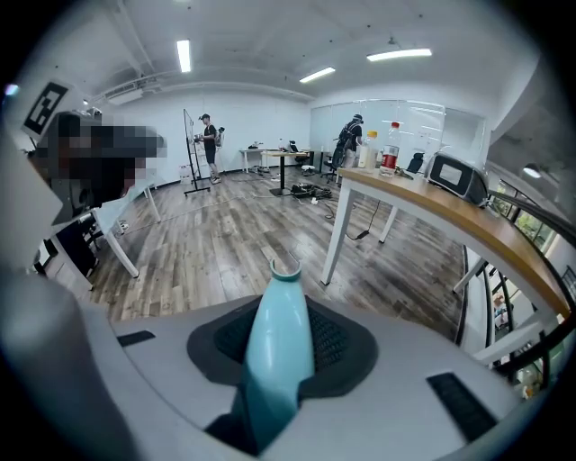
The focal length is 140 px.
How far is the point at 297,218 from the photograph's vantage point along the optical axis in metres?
1.75

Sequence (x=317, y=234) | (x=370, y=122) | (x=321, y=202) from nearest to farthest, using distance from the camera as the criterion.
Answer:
(x=317, y=234)
(x=321, y=202)
(x=370, y=122)

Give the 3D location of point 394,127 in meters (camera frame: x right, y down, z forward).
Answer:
(0.430, -0.407, 0.383)

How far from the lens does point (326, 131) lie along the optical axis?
13.677 ft

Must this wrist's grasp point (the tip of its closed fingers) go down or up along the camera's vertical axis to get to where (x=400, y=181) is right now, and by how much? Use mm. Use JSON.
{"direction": "up", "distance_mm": 243}

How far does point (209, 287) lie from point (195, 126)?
4756 millimetres

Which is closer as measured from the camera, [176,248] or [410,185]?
[410,185]

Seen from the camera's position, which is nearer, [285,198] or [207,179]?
[285,198]

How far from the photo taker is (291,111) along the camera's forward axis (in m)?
4.17

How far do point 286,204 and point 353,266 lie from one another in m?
1.37

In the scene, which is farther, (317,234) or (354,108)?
(354,108)

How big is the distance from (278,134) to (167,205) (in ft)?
14.10

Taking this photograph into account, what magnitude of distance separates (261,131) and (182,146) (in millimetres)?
2657

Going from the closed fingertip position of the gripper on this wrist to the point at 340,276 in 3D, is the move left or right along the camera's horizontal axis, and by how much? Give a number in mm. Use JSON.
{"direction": "right", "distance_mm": 421}

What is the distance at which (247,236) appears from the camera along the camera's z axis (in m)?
1.40

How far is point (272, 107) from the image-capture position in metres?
3.84

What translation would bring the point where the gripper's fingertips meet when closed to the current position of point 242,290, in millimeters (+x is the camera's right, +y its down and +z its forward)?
(-307, 378, 770)

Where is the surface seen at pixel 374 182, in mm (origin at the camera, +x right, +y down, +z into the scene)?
(308, -164, 418)

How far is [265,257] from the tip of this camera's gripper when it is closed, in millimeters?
1082

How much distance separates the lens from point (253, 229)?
4.990ft

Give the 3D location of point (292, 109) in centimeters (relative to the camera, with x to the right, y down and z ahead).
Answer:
(20.8, -451.5, 416.2)

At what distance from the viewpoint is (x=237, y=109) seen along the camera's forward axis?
11.139 feet

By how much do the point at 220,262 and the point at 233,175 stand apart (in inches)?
150.57

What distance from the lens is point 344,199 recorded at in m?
0.58

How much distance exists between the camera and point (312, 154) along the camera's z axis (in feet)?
14.89

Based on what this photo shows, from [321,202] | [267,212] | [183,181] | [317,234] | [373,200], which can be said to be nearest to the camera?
[317,234]

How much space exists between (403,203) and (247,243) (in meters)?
1.24
